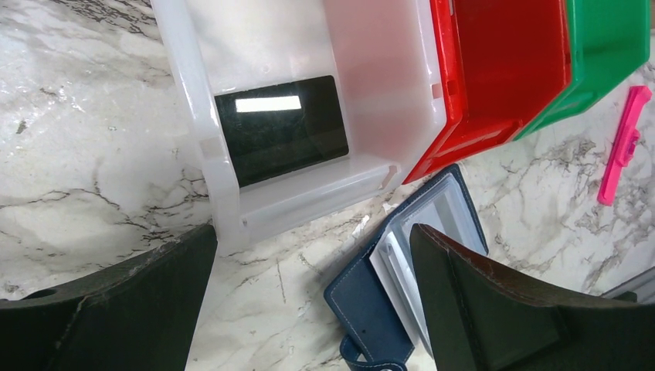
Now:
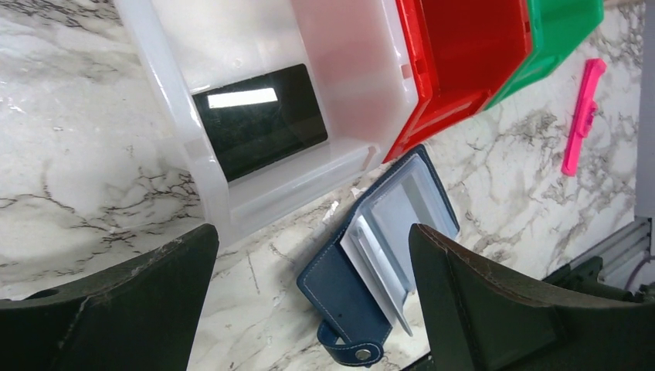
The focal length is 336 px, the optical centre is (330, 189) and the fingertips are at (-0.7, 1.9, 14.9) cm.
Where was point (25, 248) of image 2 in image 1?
[72, 240]
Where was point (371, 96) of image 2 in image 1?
[397, 113]
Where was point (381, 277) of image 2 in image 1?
[407, 295]
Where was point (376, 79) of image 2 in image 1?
[404, 96]
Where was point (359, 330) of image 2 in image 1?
[382, 348]
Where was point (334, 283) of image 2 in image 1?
[360, 298]
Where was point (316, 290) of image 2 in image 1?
[342, 303]
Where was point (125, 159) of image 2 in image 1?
[170, 161]
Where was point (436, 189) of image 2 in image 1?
[467, 210]
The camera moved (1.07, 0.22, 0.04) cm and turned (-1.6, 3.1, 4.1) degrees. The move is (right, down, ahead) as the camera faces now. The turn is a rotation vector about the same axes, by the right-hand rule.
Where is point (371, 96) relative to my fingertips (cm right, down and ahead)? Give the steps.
Same point in image 1: (397, 113)
Lens distortion: small
Corrected for the turn = (397, 113) rotated by (1.6, -3.1, -4.1) degrees = (373, 100)
Shift in y = 100 - 96 = 4 px, too small to triangulate
Depth ≈ 19.2 cm
Right of the camera = (x - centre x) × depth / focal length = (371 - 330) × 19.2 / 336 = 2.3 cm
Down from the camera = (y - centre y) × depth / focal length = (96 - 189) × 19.2 / 336 = -5.3 cm
Offset = (right, down, depth) - fingertips = (2.3, -5.3, 19.2) - (-0.7, 1.9, 14.9) = (3.0, -7.2, 4.3) cm
Would closing now pinch that exact spot? no
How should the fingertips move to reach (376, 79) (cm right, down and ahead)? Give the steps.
Same point in image 1: (404, 96)
Lens distortion: small
Corrected for the turn = (404, 96) rotated by (1.6, -3.1, -4.1) degrees = (379, 82)
Shift in x = 379 - 376 = 3 px, too small to triangulate
Depth ≈ 18.2 cm
Right of the camera = (x - centre x) × depth / focal length = (376 - 330) × 18.2 / 336 = 2.5 cm
Down from the camera = (y - centre y) × depth / focal length = (79 - 189) × 18.2 / 336 = -6.0 cm
Offset = (right, down, depth) - fingertips = (2.5, -6.0, 18.2) - (-0.7, 1.9, 14.9) = (3.2, -7.9, 3.3) cm
Would closing now pinch that exact spot? no
